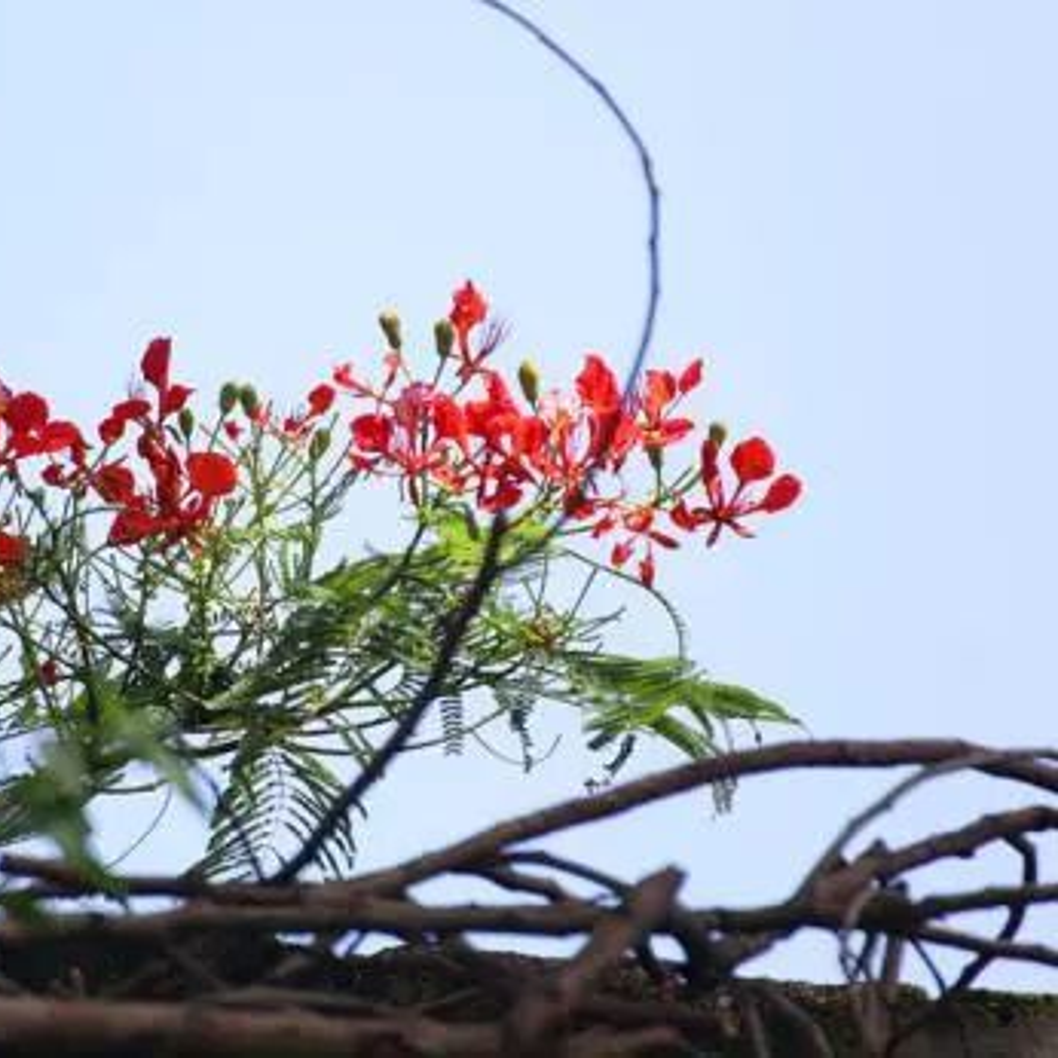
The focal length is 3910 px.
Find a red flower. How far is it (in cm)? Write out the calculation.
Position in the image: (741, 493)
Opposite edges: (677, 524), (775, 466)
Span in pixels = √((775 − 677)² + (524 − 466)²) = 114 px
Real span ≈ 8.0 cm
Distance from the camera = focal length × real span ÷ span in pixels = 3910 × 8.0 ÷ 114 = 274.4 cm
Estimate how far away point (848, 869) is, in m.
1.730
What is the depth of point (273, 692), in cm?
249.2
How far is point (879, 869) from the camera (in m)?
1.743
